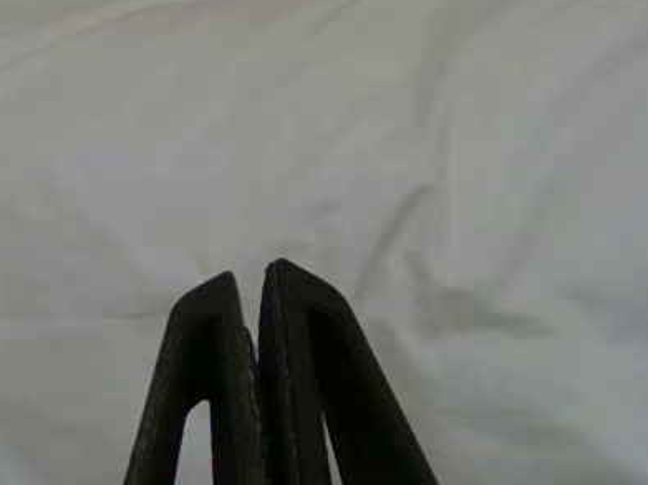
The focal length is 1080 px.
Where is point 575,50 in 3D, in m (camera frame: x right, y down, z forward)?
(0.117, -0.089, 0.546)

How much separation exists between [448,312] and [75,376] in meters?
0.16

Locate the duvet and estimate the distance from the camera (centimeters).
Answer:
[90, 76], 52.4 centimeters

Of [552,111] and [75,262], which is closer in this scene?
[75,262]

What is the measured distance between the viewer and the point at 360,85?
1.698ft

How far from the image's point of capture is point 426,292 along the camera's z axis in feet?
1.50

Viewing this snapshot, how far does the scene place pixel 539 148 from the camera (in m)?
0.50

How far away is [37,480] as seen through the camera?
17.32 inches

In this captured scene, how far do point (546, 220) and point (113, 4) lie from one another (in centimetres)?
28.8

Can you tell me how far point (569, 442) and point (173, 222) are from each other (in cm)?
18.6

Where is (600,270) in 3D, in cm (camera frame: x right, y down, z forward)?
(11.3, 1.3, 46.9)

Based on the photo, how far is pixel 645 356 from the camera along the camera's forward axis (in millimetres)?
458

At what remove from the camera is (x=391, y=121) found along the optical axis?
49.8cm

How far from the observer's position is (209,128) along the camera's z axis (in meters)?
0.49

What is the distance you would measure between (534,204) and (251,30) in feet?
0.59

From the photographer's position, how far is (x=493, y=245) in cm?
46.7
